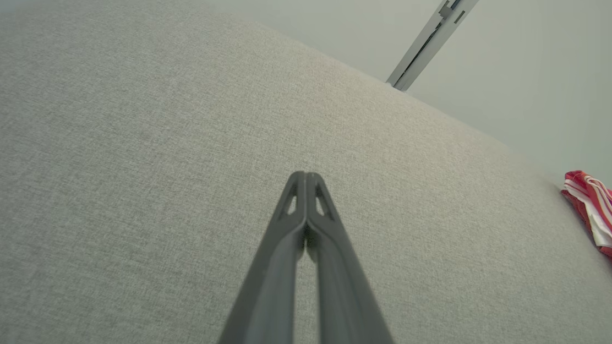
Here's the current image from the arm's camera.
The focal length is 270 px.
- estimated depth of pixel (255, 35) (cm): 37.8
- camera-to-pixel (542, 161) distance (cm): 98.9
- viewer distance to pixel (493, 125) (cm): 91.8
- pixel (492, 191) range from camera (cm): 35.9
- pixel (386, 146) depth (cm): 31.9
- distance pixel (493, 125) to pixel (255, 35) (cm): 89.6
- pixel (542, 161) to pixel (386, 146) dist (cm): 102.7
